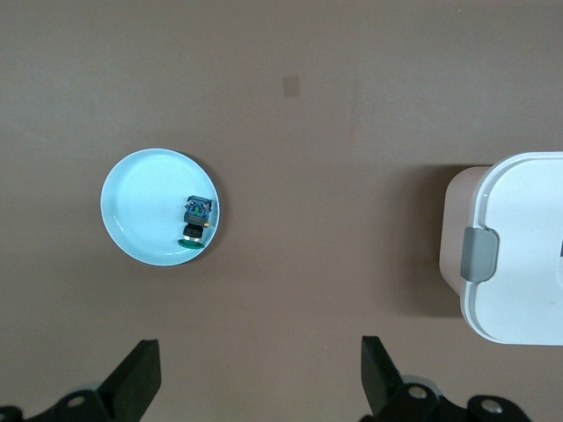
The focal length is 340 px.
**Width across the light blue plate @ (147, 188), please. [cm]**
18.6 cm

